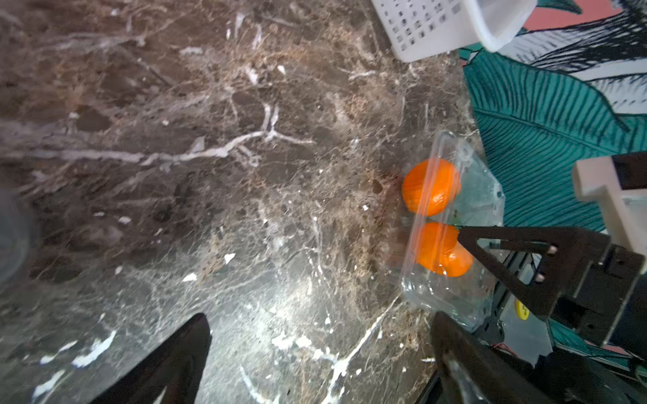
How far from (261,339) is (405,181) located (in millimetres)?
206

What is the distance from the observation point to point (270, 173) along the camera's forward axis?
0.654ft

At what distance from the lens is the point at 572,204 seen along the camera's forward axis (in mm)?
415

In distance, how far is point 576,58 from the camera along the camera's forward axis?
351mm

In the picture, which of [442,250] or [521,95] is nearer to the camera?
[442,250]

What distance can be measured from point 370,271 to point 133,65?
263 millimetres

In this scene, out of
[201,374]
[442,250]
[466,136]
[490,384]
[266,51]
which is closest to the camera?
[490,384]

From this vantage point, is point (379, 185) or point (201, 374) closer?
point (201, 374)

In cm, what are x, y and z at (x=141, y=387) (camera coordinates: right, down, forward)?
(-4.7, 4.8, 6.1)

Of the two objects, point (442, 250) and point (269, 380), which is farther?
point (442, 250)

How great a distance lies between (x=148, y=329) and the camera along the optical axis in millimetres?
147

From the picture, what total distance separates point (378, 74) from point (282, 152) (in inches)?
6.62

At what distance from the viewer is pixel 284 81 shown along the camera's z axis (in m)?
0.213

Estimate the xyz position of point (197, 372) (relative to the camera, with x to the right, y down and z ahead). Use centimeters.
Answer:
(-4.6, 6.3, 8.7)

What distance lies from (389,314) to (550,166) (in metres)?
0.421

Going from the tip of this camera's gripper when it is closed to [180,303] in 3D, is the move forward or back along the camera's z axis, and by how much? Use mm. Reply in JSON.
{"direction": "forward", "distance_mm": 62}

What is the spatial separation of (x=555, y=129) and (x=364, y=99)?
385mm

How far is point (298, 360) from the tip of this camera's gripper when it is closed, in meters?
0.136

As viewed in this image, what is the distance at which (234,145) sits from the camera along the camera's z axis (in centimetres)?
18.4

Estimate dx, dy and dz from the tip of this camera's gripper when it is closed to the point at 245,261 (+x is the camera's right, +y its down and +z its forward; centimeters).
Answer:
(-5.8, -0.1, 8.7)

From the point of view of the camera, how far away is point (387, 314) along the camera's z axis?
0.852 ft

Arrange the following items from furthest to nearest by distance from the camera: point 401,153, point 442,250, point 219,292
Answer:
point 401,153, point 442,250, point 219,292

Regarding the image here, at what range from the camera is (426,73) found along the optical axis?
33.8 centimetres

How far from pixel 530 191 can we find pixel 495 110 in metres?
0.167

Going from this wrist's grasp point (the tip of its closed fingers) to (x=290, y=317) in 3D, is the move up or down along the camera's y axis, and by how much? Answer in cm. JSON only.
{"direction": "down", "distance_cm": 4.9}

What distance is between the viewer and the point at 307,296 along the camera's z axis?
20.9 cm

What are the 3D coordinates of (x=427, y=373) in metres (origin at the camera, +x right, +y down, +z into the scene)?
(0.140, 0.211, 0.288)
